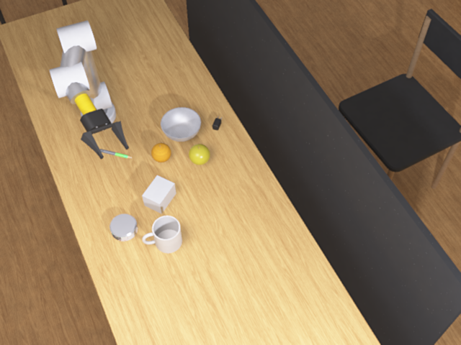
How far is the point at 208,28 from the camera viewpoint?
2.656 metres

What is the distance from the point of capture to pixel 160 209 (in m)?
1.946

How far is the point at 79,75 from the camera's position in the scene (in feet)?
6.141

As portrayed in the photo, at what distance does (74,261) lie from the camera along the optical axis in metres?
2.854

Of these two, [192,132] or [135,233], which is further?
[192,132]

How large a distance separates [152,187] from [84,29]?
53.7 centimetres

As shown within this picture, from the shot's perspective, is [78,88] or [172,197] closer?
[78,88]

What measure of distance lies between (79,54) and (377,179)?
98.3 cm

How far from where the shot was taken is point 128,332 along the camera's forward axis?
1749mm

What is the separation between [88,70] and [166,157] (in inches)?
14.97

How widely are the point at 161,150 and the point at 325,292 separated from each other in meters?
0.706

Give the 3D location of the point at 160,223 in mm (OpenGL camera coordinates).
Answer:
(-216, -160, -1888)

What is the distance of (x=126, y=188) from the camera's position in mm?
2023

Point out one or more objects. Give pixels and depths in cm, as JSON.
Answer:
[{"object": "box", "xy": [159, 194], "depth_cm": 193.5}, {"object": "can", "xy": [123, 227], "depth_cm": 190.1}]

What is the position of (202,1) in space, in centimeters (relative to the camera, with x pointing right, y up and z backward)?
(-12.2, 73.2, -260.1)

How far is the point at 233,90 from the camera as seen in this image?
8.728 ft

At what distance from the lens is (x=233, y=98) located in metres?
2.704

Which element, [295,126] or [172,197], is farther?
[295,126]
